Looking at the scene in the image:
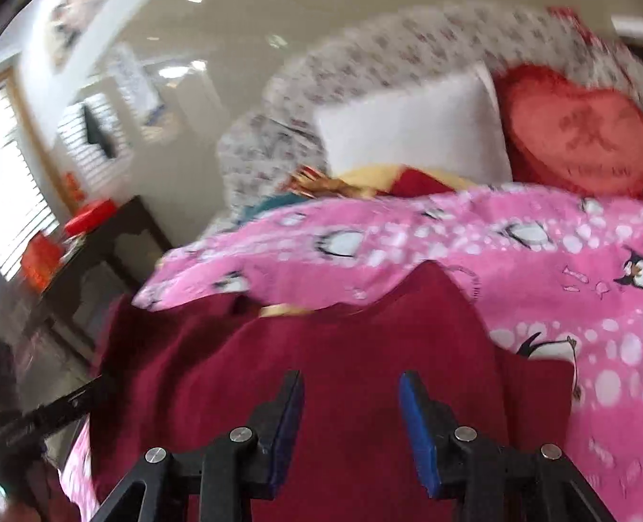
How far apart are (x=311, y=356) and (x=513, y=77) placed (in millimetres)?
691

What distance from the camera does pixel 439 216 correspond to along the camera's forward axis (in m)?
0.303

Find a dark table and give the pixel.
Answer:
(107, 252)

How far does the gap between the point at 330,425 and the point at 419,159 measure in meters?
0.491

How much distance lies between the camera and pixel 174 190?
1.416 m

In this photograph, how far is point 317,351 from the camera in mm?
177

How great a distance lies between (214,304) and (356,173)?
0.402 metres

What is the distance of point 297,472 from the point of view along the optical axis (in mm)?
119

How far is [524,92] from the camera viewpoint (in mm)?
442

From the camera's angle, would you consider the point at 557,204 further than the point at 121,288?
No

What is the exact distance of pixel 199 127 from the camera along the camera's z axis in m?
1.134

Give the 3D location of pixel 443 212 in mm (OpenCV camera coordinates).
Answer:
(135, -58, 309)

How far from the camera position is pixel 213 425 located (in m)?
0.157

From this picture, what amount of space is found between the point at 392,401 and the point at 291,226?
0.275m

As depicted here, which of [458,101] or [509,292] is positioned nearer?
[509,292]

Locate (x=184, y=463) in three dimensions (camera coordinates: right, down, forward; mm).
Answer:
(-41, 55, 62)

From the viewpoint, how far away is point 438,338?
0.485ft

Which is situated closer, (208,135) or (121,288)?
(208,135)

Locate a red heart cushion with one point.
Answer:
(583, 133)
